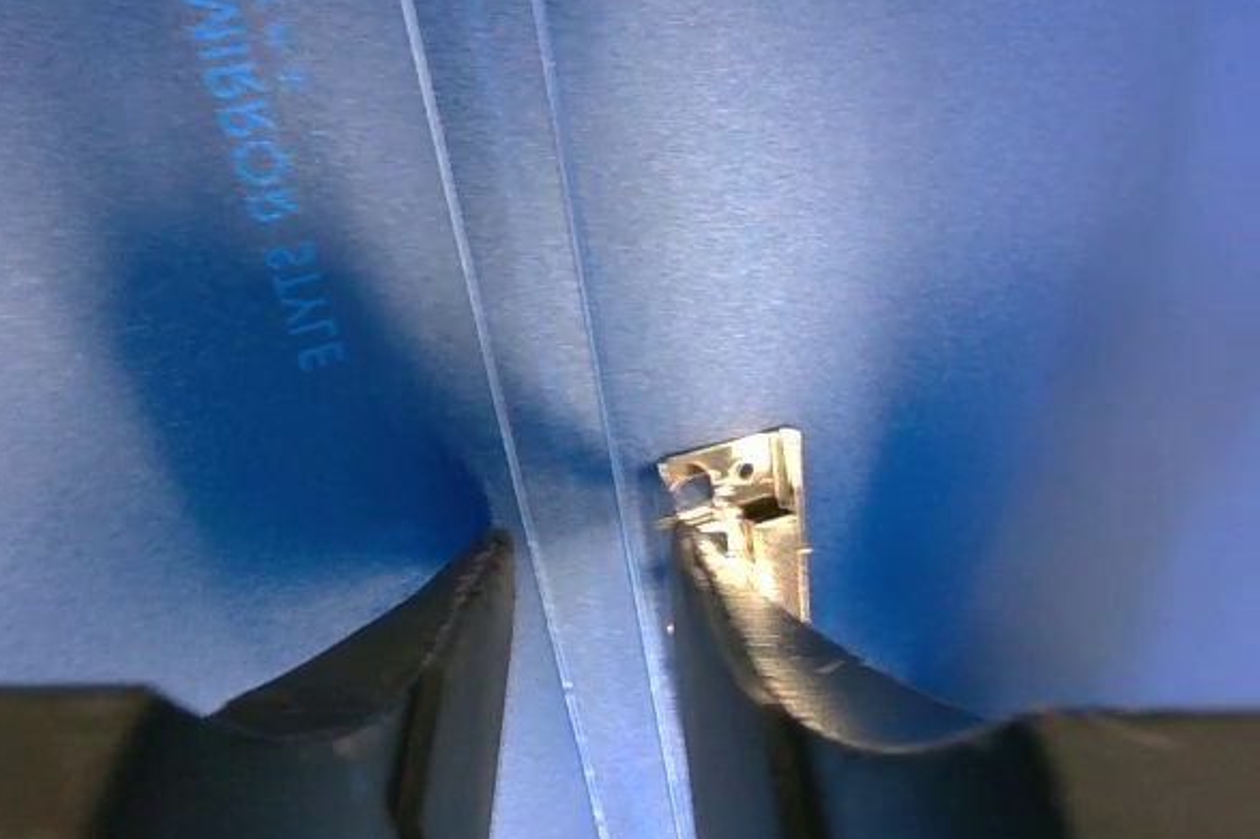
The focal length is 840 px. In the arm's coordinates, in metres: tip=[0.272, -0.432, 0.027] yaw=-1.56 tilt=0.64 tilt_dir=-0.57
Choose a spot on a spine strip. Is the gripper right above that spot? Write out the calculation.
Spine strip: pixel (511, 245)
Spot straight below the gripper: (578, 534)
Gap right in the picture ≈ -0.010 m
Gap up in the picture ≈ 0.052 m
Picture right, in the arm's axes = (cos(yaw), sin(yaw)) = (cos(-1.56), sin(-1.56)) = (0.011, -1.000)
Picture up, in the arm's axes = (-sin(yaw), cos(yaw)) = (1.000, 0.011)
Move = gap right × picture right + gap up × picture up = -0.010 × (0.011, -1.000) + 0.052 × (1.000, 0.011) = (0.052, 0.011) m
Goal = tip + move = (0.272, -0.432) + (0.052, 0.011) = (0.324, -0.421) m
Length of the move = √(0.052² + 0.011²) = 0.053 m
Lined up (within 0.02 m)? 0.053 ≥ 0.02, so no
